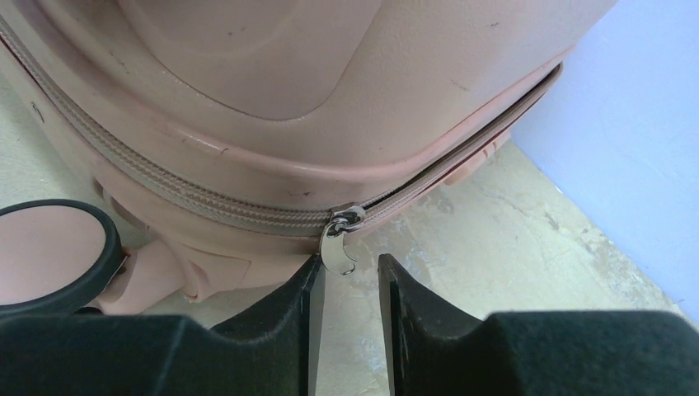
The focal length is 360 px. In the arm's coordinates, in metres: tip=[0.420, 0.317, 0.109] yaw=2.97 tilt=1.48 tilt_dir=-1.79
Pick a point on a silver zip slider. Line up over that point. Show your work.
Silver zip slider: at (345, 222)
Spot straight below the gripper: (286, 329)
Offset right in the image: about -0.015 m (measured parallel to the ground, though from here the point appears right of the landing spot)
Offset up in the image: about 0.000 m
Image right, in the arm's axes = (cos(yaw), sin(yaw)) = (cos(2.97), sin(2.97)) = (-0.985, 0.171)
Image up, in the arm's axes = (-sin(yaw), cos(yaw)) = (-0.171, -0.985)
Move = offset right * image right + offset up * image up = -0.015 * (-0.985, 0.171) + 0.000 * (-0.171, -0.985) = (0.015, -0.003) m
New position = tip + move = (0.420, 0.317) + (0.015, -0.003) = (0.435, 0.314) m
Distance to move = sqrt(0.015^2 + (-0.003)^2) = 0.015 m
Already lined up (within 0.02 m)? 0.015 < 0.02, so yes
